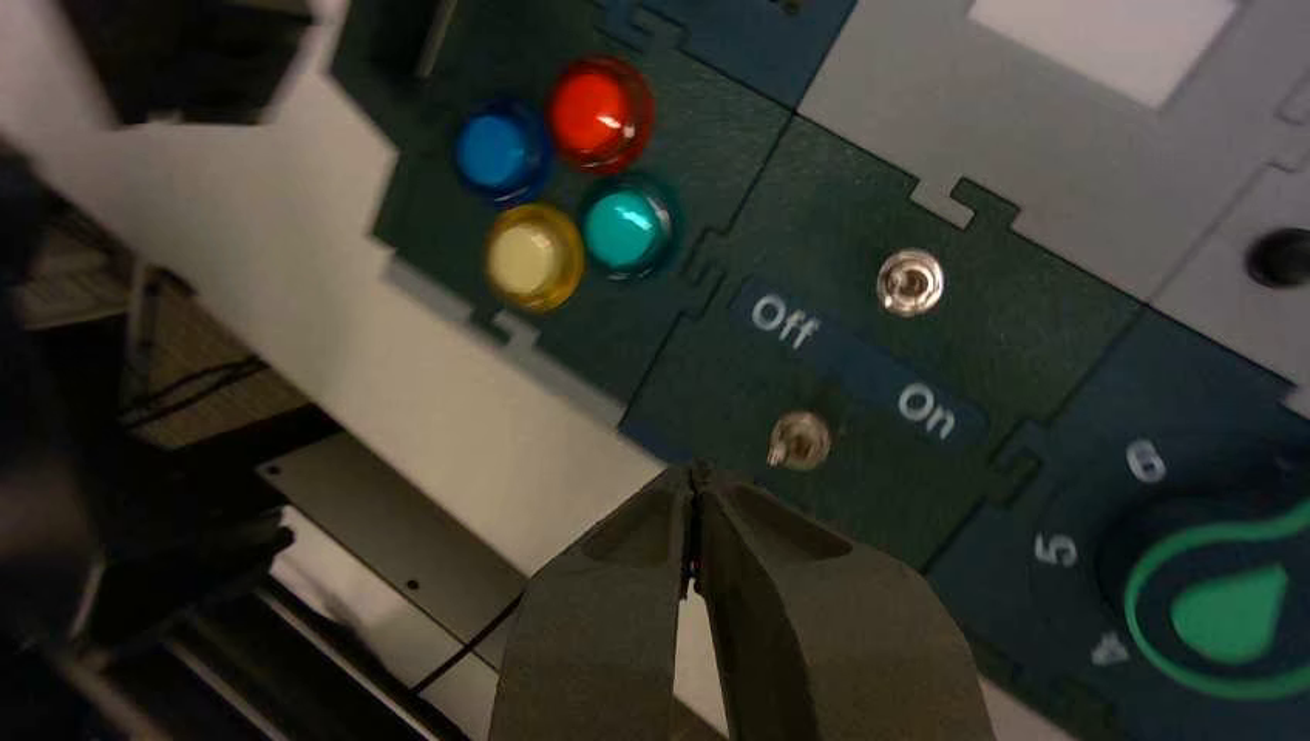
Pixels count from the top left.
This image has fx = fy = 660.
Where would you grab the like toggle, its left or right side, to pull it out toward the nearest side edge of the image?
right

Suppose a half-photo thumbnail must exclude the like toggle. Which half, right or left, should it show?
left

